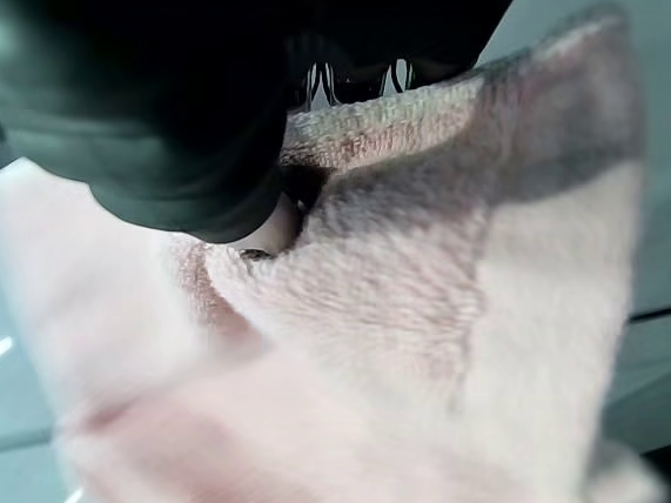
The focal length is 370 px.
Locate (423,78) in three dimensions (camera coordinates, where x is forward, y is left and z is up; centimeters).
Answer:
(9.4, -2.2, 4.3)

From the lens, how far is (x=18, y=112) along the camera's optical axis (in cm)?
5.2

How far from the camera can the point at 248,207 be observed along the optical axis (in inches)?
3.46

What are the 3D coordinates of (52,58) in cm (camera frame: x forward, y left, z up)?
(4.2, 3.2, 2.2)

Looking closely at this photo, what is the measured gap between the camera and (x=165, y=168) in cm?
5.9

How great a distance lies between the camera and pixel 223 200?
7.7 cm

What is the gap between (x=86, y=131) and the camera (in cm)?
5.1

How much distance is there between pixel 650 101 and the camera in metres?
0.315

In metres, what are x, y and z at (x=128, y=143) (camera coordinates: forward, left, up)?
(0.052, 0.030, 0.015)

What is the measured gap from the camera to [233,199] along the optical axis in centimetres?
7.9

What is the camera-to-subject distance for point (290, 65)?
0.222 ft

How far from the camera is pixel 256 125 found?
6.4 centimetres
